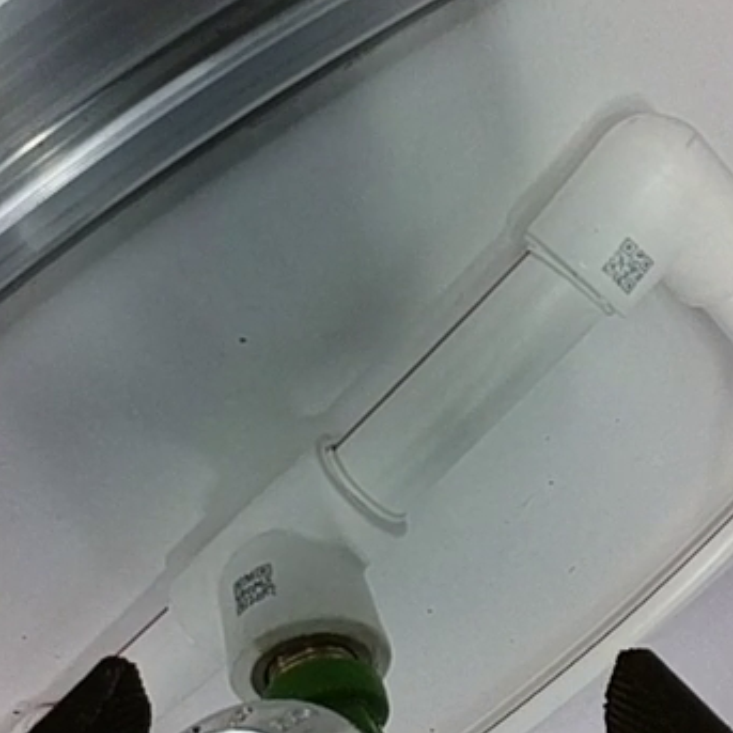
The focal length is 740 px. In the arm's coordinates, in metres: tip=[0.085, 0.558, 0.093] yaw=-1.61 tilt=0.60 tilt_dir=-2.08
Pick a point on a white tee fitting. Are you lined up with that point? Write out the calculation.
White tee fitting: pixel (293, 599)
Spot straight below the gripper: (171, 327)
Gap right in the picture ~ 0.002 m
Gap up in the picture ~ -0.048 m
Picture right, in the arm's axes = (cos(yaw), sin(yaw)) = (cos(-1.61), sin(-1.61)) = (-0.039, -0.999)
Picture up, in the arm's axes = (-sin(yaw), cos(yaw)) = (0.999, -0.039)
Move = gap right * picture right + gap up * picture up = 0.002 * (-0.039, -0.999) + (-0.048) * (0.999, -0.039) = (-0.048, 0.000) m
New position = tip + move = (0.085, 0.558) + (-0.048, 0.000) = (0.037, 0.558) m
Distance to move = sqrt((-0.048)**2 + 0.000**2) = 0.048 m
Lined up (within 0.02 m)? 0.048 >= 0.02, so no
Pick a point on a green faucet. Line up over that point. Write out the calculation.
Green faucet: pixel (334, 672)
Spot straight below the gripper: (171, 327)
Gap right in the picture ~ 0.001 m
Gap up in the picture ~ -0.049 m
Picture right, in the arm's axes = (cos(yaw), sin(yaw)) = (cos(-1.61), sin(-1.61)) = (-0.039, -0.999)
Picture up, in the arm's axes = (-sin(yaw), cos(yaw)) = (0.999, -0.039)
Move = gap right * picture right + gap up * picture up = 0.001 * (-0.039, -0.999) + (-0.049) * (0.999, -0.039) = (-0.049, 0.001) m
New position = tip + move = (0.085, 0.558) + (-0.049, 0.001) = (0.036, 0.559) m
Distance to move = sqrt((-0.049)**2 + 0.001**2) = 0.049 m
Lined up before the move (within 0.02 m)? 0.049 >= 0.02, so no
